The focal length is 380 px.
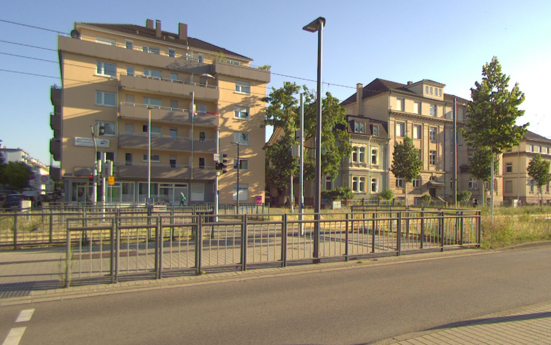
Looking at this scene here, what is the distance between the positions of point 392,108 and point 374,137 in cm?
535

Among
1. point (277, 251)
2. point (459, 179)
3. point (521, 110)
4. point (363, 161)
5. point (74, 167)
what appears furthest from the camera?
point (459, 179)

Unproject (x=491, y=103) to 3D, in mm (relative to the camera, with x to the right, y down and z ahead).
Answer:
(7241, -2226, 12355)

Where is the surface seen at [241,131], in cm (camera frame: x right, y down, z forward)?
(-399, -477, 4763)

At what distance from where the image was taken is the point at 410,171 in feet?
97.1

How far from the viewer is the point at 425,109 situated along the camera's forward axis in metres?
58.8

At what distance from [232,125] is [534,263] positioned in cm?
3760

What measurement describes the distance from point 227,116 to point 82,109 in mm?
13662

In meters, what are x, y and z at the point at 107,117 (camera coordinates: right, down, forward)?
(-16.09, -5.02, 38.98)

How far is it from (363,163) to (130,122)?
28.9 metres

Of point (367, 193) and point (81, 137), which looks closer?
point (81, 137)

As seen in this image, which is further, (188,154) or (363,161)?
(363,161)

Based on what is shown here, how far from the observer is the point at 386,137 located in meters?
54.5

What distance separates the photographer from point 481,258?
799cm

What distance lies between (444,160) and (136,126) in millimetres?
46084

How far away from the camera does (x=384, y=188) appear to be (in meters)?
53.8

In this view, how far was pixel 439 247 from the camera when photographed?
29.6 feet

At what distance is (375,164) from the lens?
53.8 metres

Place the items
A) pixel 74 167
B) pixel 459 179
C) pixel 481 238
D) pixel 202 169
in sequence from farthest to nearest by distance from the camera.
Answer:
pixel 459 179 → pixel 202 169 → pixel 74 167 → pixel 481 238

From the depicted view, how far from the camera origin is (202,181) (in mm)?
42840

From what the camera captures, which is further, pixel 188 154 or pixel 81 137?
pixel 188 154

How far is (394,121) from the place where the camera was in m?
55.8

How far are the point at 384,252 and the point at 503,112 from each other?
7.34m
